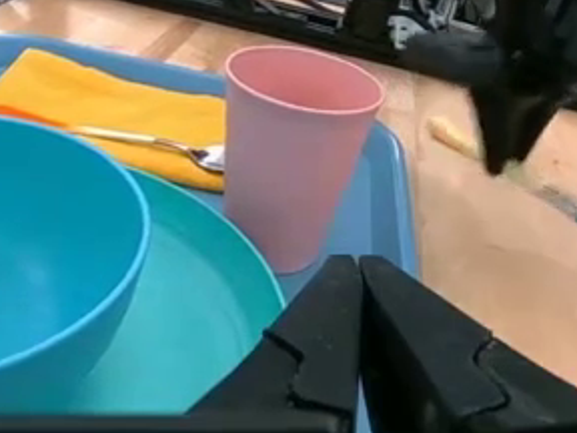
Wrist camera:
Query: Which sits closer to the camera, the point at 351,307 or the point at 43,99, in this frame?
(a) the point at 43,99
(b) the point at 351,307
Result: (b)
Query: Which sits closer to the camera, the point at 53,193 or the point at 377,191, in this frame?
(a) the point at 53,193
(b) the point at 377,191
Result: (a)
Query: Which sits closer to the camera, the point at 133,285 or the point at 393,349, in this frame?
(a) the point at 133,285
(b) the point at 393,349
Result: (b)
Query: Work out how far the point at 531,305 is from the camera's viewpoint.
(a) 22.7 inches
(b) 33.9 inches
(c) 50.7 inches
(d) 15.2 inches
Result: (d)
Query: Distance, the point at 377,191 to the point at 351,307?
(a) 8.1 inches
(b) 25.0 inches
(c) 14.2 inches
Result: (c)
